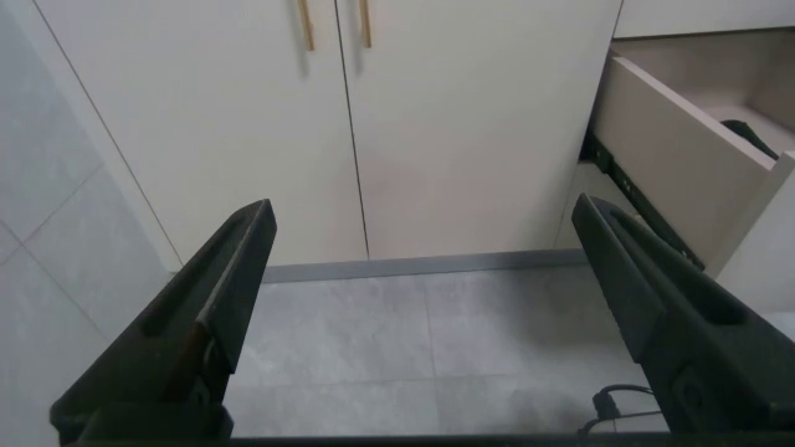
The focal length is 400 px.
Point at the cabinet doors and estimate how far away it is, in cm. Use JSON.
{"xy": [372, 112], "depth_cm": 66.3}
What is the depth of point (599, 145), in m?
0.705
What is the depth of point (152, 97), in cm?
61.8
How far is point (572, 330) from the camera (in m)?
0.868
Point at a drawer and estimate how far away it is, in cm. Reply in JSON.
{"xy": [690, 130], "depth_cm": 49.4}
